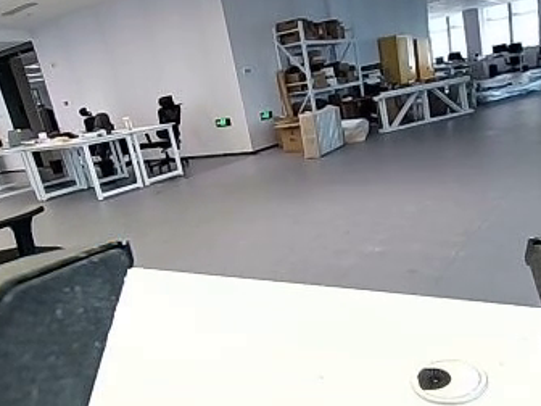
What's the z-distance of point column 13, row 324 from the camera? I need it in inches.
about 2.7 inches
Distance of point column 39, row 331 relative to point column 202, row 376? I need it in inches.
about 16.6 inches
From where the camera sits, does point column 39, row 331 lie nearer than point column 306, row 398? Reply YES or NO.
YES
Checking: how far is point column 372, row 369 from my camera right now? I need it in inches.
about 16.4 inches
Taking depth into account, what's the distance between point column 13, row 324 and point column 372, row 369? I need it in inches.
about 15.4 inches
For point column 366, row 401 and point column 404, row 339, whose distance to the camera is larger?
point column 404, row 339
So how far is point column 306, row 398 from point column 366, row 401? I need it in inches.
about 2.0 inches
